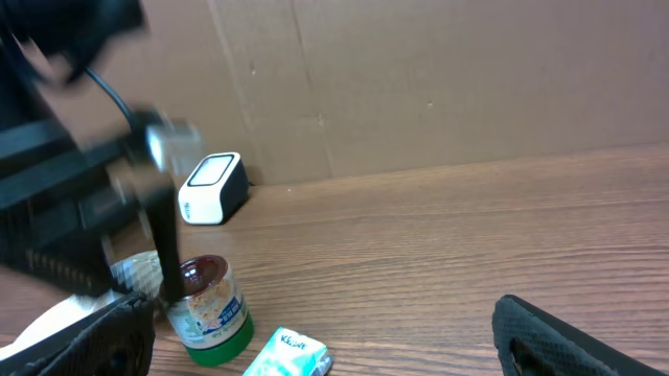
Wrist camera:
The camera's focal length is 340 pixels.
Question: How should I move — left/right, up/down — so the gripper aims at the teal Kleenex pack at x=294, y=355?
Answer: Depth aside, aligning with the teal Kleenex pack at x=294, y=355 needs a move of 1.2 inches to the left and 6.7 inches down.

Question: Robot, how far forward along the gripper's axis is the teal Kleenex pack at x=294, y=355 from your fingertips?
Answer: Only counting the approach direction, the teal Kleenex pack at x=294, y=355 is forward of the fingertip plane by 4.8 inches.

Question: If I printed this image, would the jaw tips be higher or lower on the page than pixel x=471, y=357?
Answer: In the image, the jaw tips appear higher than pixel x=471, y=357.

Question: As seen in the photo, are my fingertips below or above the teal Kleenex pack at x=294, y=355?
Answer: In the photo, the fingertips are above the teal Kleenex pack at x=294, y=355.

